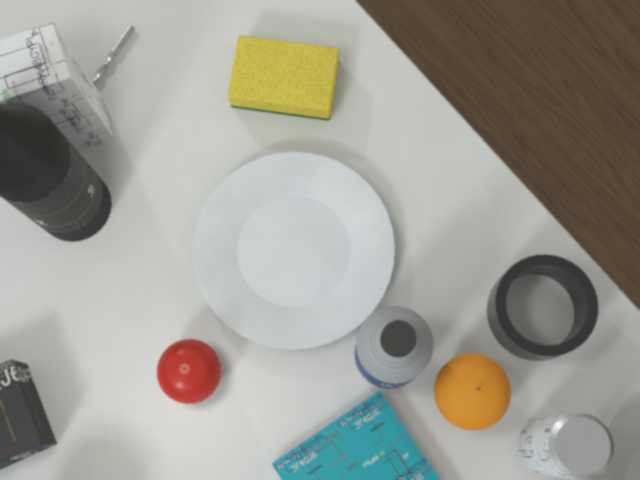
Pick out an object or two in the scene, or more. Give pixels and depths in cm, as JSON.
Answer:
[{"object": "bottle", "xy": [393, 347], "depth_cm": 74.9}]

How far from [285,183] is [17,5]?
1.162 ft

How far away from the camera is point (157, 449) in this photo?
0.87 m

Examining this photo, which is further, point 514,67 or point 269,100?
point 514,67

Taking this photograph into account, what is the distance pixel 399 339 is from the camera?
0.75 m

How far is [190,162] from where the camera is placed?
931 mm

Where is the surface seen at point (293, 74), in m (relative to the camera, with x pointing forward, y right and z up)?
(0.916, -0.027, 0.168)

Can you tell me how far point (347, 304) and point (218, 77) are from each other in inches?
10.93

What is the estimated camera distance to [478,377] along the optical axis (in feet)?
2.67

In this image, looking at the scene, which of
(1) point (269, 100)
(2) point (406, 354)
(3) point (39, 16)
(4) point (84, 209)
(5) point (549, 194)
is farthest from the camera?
(5) point (549, 194)

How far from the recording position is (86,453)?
866 millimetres

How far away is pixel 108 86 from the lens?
0.95 m

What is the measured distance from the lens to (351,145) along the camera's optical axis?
36.72 inches

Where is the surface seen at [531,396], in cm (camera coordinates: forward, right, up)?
(87.4, 20.4, -15.1)

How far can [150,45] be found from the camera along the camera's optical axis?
96.0cm

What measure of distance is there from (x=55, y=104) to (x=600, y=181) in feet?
3.54

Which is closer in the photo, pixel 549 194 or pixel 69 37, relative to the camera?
pixel 69 37

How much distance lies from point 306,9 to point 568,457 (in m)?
0.53
